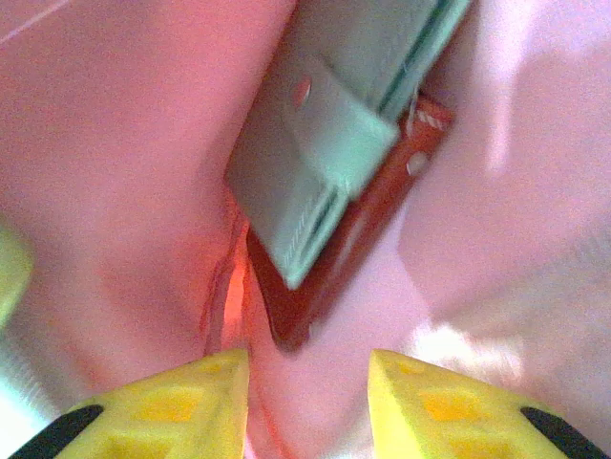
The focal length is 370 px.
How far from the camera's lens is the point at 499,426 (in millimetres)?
59

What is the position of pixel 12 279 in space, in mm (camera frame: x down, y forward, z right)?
(9, 64, -51)

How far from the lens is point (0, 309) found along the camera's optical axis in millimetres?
63

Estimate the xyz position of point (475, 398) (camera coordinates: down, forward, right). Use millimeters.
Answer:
(32, 68, 31)

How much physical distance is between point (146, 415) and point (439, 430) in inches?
2.02

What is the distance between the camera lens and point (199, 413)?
0.063m

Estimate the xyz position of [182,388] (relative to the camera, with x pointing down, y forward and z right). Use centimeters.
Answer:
(3.1, 7.1, -2.4)

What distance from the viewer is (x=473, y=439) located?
0.191ft

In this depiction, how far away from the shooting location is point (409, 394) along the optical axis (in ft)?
0.224

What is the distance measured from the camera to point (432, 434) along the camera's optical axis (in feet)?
0.186

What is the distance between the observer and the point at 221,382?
0.072m

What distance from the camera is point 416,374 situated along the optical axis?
76 millimetres

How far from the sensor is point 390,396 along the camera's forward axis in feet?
0.229
